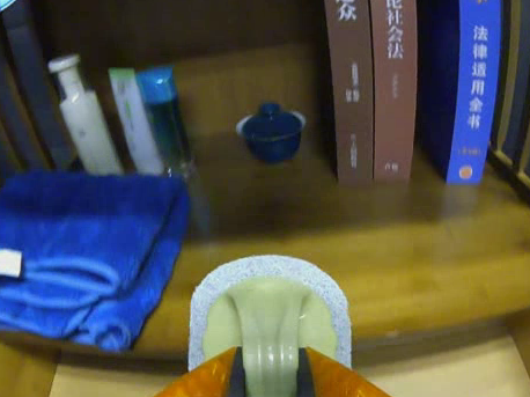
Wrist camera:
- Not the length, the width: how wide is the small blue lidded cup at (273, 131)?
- approx. 7.6 cm
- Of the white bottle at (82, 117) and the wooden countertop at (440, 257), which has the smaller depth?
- the wooden countertop
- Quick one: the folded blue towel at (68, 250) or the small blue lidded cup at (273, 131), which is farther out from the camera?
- the small blue lidded cup
